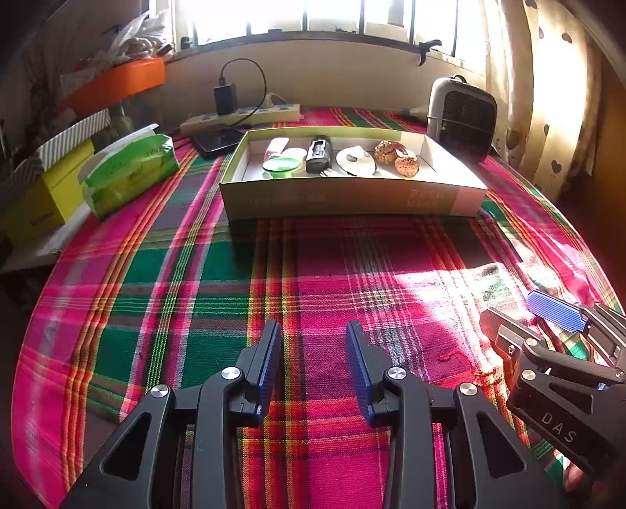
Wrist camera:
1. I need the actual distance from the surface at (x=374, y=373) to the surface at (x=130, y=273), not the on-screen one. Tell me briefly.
19.0 centimeters
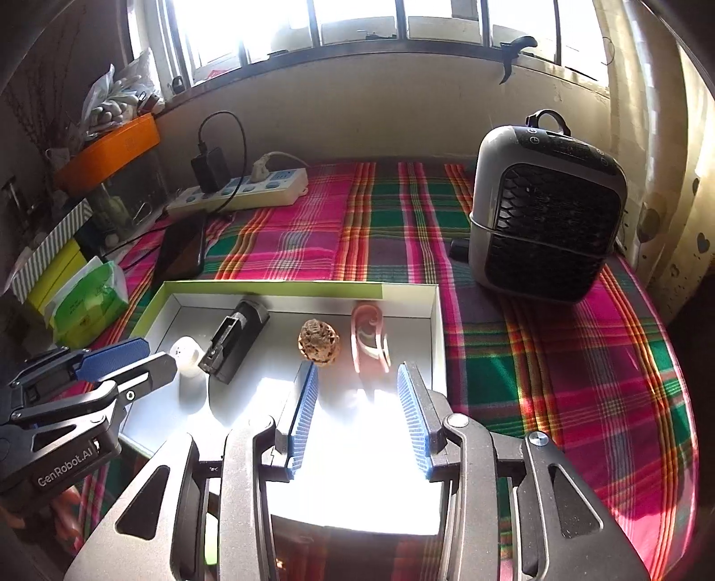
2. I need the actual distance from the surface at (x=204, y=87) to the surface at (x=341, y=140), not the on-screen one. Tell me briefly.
30.2 centimeters
